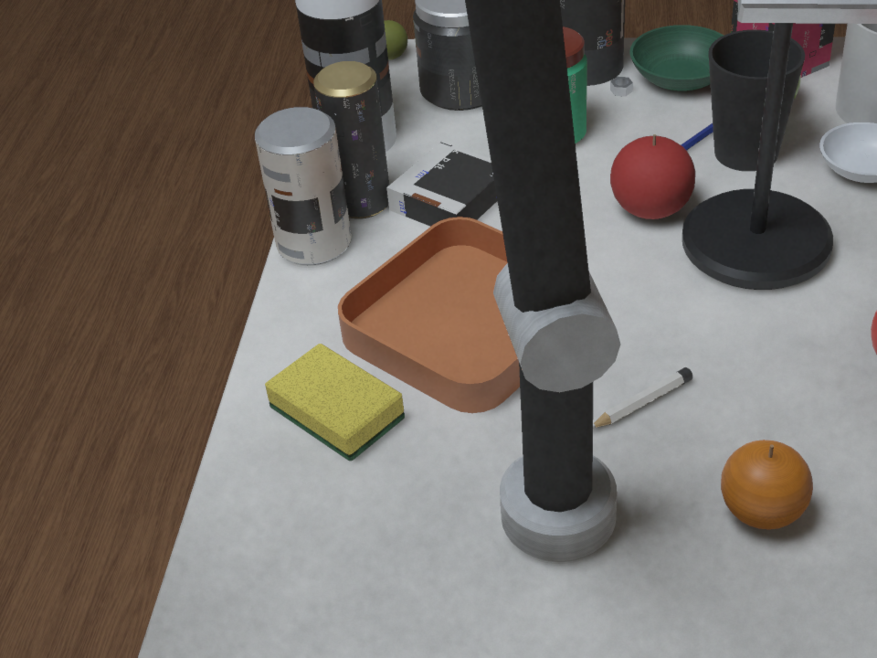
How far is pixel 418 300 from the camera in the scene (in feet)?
3.576

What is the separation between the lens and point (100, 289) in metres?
2.219

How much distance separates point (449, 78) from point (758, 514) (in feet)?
1.893

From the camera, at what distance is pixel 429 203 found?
1147mm

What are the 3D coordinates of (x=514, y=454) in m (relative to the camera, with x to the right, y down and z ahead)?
(0.055, 0.091, 0.961)

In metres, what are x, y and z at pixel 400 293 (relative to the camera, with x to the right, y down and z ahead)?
(-0.031, -0.029, 1.097)

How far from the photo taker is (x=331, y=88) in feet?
3.592

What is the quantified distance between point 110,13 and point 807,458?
235.7cm

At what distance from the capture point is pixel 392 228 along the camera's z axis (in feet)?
3.831

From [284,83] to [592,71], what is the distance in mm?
1450

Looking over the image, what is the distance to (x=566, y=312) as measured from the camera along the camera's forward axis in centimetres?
74.8

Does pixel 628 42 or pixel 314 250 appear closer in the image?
pixel 314 250

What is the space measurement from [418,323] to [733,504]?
30.9 centimetres

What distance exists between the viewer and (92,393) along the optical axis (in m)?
2.033

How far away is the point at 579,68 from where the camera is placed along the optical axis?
3.894 feet

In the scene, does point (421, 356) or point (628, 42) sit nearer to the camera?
point (421, 356)

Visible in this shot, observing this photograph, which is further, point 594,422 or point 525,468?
point 594,422
